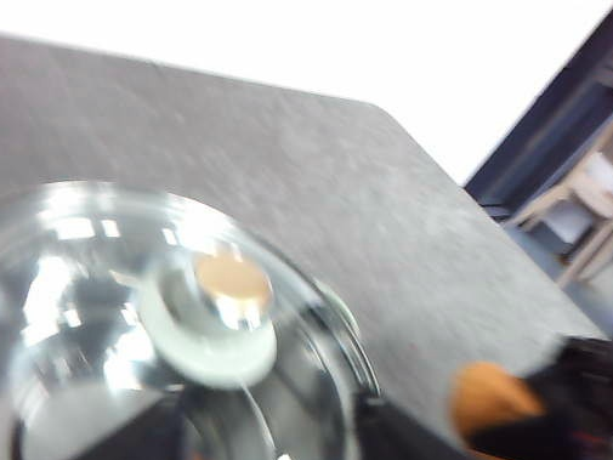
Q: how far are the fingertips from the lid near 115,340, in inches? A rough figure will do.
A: About 10 in
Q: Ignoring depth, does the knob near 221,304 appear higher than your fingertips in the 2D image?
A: Yes
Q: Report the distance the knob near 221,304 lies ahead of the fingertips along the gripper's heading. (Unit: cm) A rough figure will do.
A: About 11 cm
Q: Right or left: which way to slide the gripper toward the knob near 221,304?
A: Left
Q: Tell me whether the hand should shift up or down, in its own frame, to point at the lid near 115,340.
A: Down
